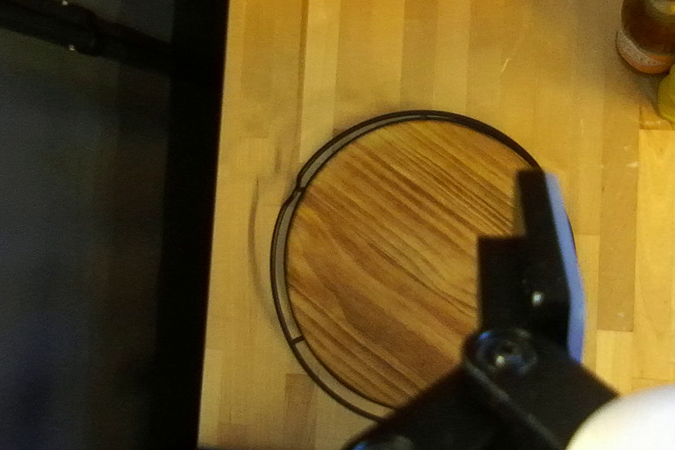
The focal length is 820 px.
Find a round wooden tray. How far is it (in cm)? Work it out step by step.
Position in the image: (403, 191)
Endpoints: (327, 392), (441, 112)
Apparent span = sqrt((441 - 327)**2 + (392 - 112)**2) = 302 px
Physical span ~ 24.1 cm
Distance from the camera = focal length * physical span / apparent span = 820 * 24.1 / 302 = 65.4 cm
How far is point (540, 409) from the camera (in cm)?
9.6
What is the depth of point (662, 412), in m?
0.078
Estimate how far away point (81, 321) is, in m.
0.770
